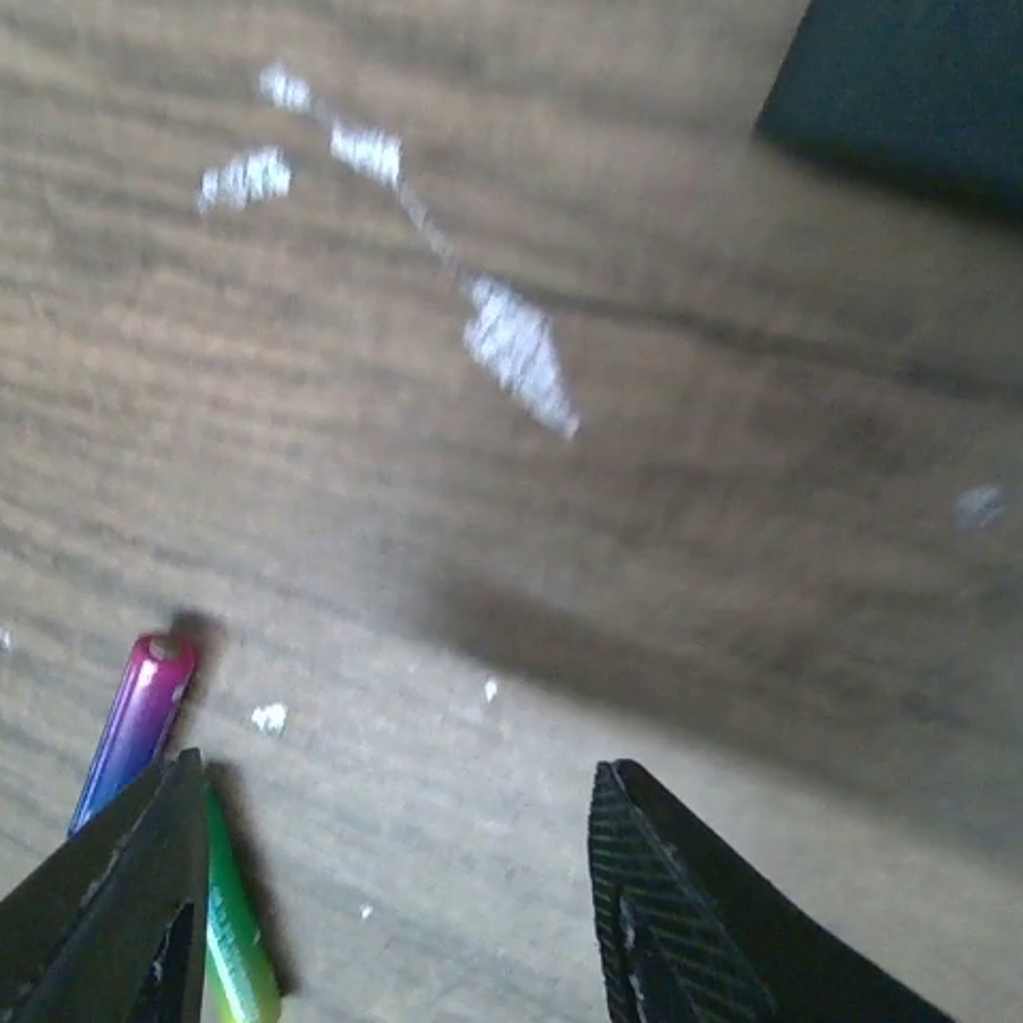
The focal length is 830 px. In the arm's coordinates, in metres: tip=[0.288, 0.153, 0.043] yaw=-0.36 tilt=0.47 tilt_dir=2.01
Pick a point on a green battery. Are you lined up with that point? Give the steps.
Green battery: at (244, 985)
Where the gripper would land: (501, 721)
Gap right in the picture: about -0.042 m
Gap up in the picture: about -0.050 m
Picture right, in the arm's axes = (cos(yaw), sin(yaw)) = (cos(-0.36), sin(-0.36)) = (0.936, -0.352)
Picture up, in the arm's axes = (-sin(yaw), cos(yaw)) = (0.352, 0.936)
Move = gap right * picture right + gap up * picture up = -0.042 * (0.936, -0.352) + (-0.050) * (0.352, 0.936) = (-0.057, -0.032) m
Goal = tip + move = (0.288, 0.153) + (-0.057, -0.032) = (0.231, 0.121) m
Length of the move = sqrt((-0.057)^2 + (-0.032)^2) = 0.065 m
Lined up (within 0.02 m)? 0.065 >= 0.02, so no
